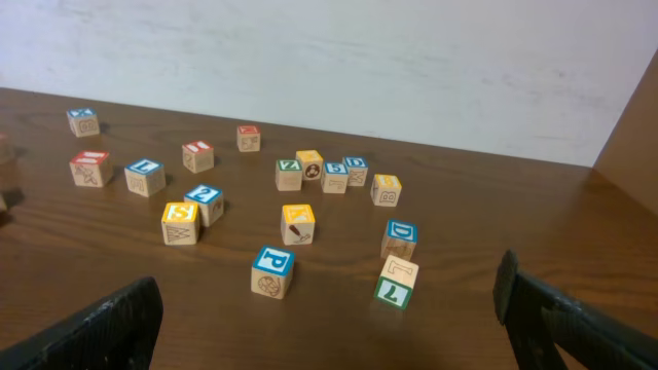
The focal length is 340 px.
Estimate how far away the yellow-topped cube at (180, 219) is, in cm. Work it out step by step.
True size ≈ 4.0 cm
Edges: (180, 202), (180, 244)
Size in the image = 244 - 202 = 42 px
Distance from the camera = focal length × true size / size in the image = 340 × 4.0 / 42 = 32.4 cm
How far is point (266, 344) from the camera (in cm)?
25.5
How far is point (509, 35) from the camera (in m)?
0.530
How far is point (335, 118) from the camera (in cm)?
60.5
